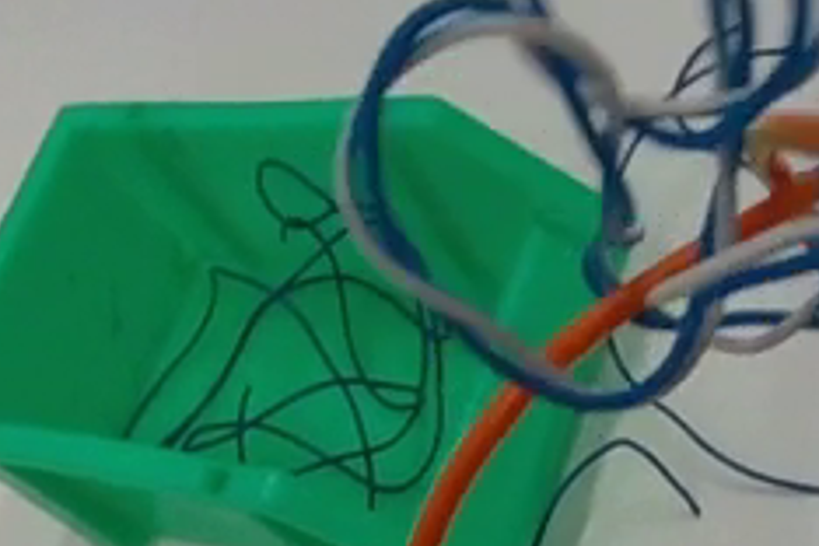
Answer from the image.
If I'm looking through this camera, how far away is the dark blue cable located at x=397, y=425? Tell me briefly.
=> The distance from the camera to the dark blue cable located at x=397, y=425 is 0.409 m.
